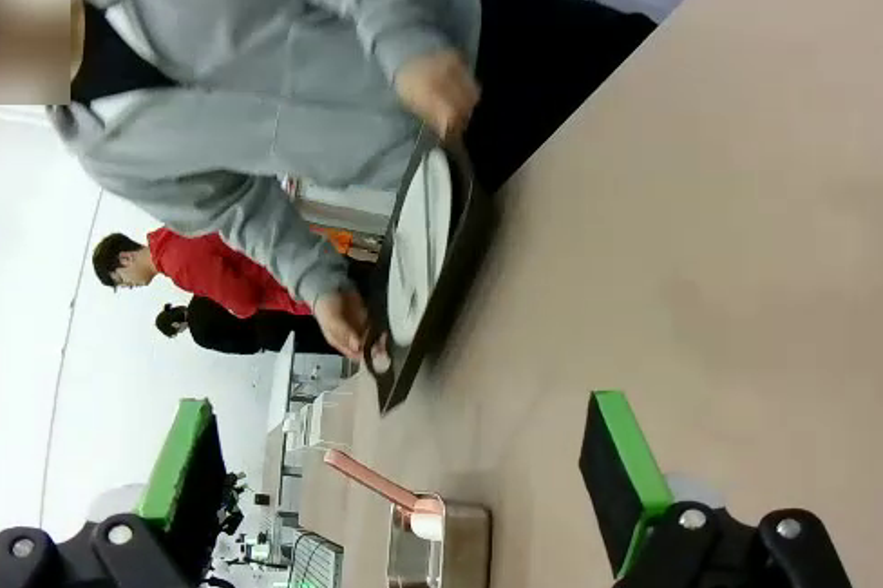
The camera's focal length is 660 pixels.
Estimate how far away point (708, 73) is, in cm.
42.6
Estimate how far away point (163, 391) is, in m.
4.705
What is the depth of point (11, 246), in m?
4.526
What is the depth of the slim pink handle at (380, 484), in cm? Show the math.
True size: about 10.9 cm
Endpoints: (326, 453), (415, 505)
Size in pixels = sqrt((415 - 326)^2 + (505 - 453)^2) = 103 px
Depth = focal length * true size / size in pixels = 660 * 10.9 / 103 = 69.8 cm
